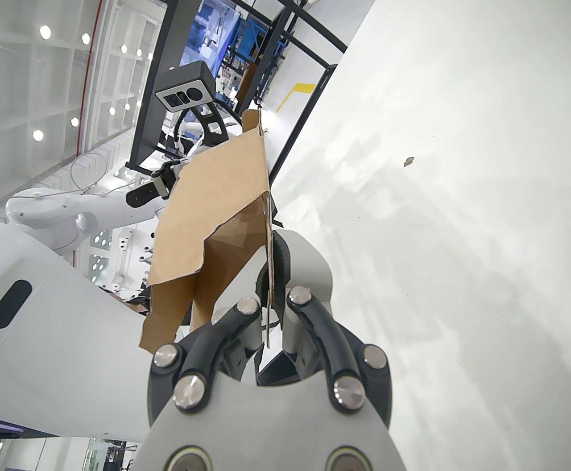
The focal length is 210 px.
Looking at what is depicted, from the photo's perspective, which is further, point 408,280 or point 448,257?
point 408,280

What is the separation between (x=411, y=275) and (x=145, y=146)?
40.61 inches

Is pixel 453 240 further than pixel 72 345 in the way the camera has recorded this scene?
No

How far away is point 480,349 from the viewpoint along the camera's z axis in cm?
15.7

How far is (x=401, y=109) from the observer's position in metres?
0.306

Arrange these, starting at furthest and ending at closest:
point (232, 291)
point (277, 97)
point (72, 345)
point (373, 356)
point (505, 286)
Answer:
point (277, 97) → point (72, 345) → point (505, 286) → point (232, 291) → point (373, 356)

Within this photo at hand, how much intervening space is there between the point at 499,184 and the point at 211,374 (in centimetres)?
25.6

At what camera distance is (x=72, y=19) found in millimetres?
2993

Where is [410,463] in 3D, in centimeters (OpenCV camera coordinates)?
(11.1, 19.5, 16.6)

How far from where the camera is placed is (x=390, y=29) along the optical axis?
14.96 inches

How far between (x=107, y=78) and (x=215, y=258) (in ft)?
19.418

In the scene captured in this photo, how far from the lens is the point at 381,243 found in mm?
270

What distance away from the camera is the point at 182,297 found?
0.154 meters

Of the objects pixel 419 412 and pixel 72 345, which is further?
pixel 72 345

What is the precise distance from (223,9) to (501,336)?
14.311 feet

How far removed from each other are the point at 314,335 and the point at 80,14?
582.8 centimetres

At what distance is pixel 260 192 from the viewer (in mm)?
118

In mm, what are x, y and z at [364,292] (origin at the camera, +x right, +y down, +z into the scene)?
(105, 75, 268)

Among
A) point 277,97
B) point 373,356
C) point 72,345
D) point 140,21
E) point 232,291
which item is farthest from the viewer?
point 140,21

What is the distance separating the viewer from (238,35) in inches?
122.26

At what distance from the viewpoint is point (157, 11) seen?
3693 mm

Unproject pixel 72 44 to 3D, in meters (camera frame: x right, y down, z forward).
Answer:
(-3.538, -3.234, 3.252)

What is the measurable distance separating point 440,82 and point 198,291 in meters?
0.371
